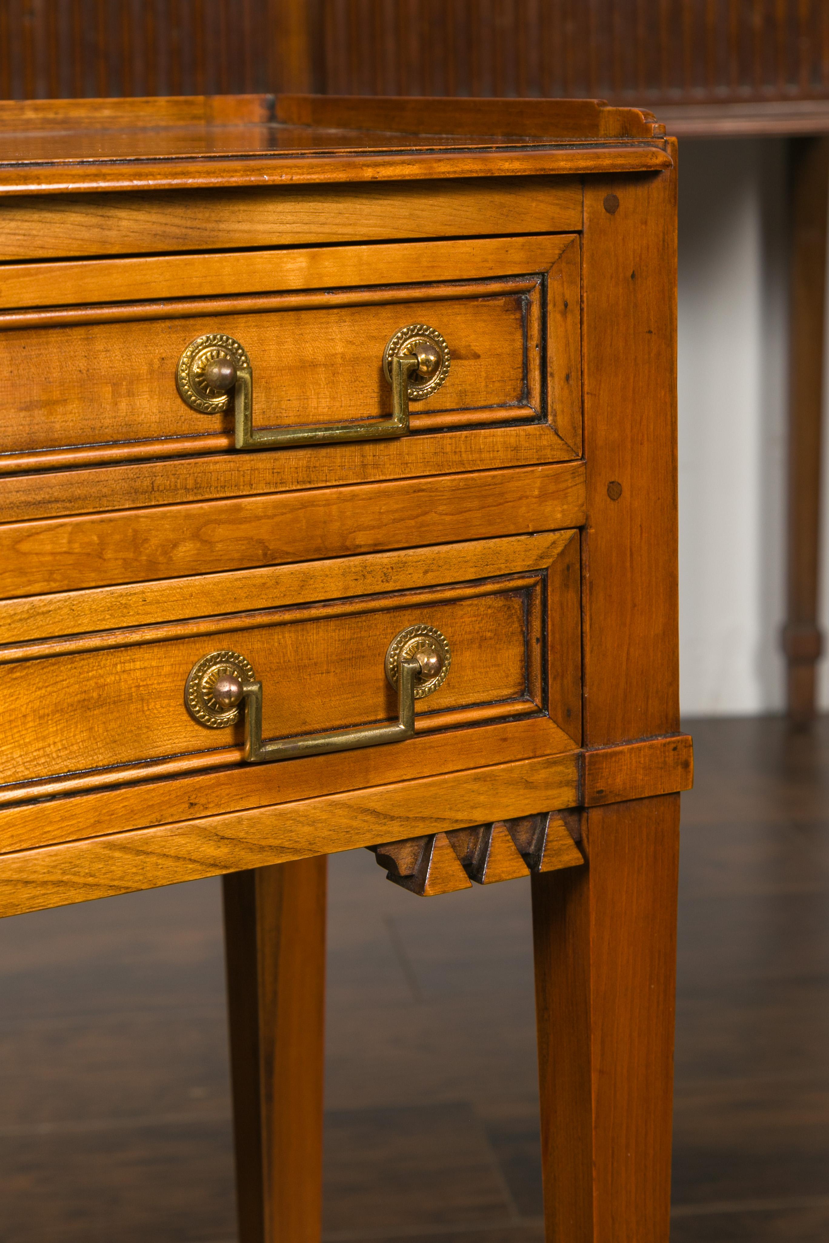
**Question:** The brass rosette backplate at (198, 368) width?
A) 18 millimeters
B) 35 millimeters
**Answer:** B)

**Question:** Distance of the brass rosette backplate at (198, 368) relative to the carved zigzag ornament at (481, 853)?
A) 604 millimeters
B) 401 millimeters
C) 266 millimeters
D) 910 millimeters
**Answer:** C)

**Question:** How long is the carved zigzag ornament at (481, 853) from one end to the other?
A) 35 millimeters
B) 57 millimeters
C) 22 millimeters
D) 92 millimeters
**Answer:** D)

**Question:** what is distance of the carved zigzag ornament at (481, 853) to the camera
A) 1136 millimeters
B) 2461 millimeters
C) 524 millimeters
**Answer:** A)

